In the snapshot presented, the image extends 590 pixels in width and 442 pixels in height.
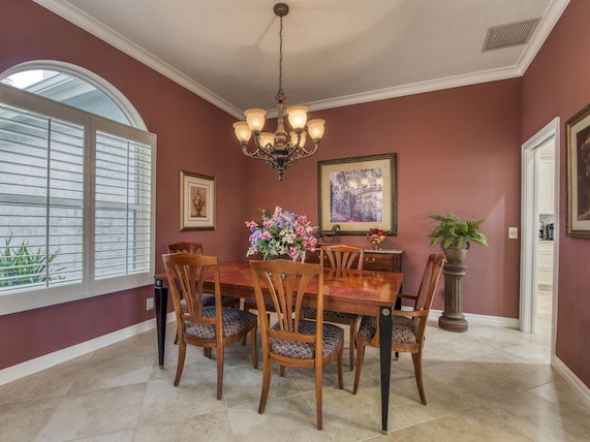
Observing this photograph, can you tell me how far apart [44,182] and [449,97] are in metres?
4.42

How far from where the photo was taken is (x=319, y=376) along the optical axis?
1728 mm

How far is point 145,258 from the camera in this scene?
3.11 meters

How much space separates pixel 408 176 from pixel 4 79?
419 cm

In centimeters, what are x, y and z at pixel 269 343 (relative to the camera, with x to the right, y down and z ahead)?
(-17, 78, 185)

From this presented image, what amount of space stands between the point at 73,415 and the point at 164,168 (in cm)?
247

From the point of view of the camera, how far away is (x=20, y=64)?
2166mm

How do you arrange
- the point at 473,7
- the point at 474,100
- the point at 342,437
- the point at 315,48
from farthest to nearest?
1. the point at 474,100
2. the point at 315,48
3. the point at 473,7
4. the point at 342,437

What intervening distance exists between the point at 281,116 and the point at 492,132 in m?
2.66

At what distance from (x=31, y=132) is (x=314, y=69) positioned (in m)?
2.84

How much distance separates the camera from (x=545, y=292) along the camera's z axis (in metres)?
5.27

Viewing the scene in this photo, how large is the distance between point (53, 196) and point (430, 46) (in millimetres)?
3799

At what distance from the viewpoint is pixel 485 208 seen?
3603 millimetres

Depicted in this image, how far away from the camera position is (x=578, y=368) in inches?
85.5

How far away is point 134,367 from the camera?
239 cm

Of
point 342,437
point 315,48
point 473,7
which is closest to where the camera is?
point 342,437

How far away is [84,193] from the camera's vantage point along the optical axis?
2544 millimetres

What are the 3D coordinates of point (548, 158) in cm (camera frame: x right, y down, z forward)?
(447, -111, 528)

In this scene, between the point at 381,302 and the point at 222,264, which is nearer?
the point at 381,302

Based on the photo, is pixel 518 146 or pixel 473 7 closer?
pixel 473 7

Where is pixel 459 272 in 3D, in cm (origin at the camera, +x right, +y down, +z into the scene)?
(187, 58, 338)

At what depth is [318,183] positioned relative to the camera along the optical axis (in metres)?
4.44

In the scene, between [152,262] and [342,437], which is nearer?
[342,437]
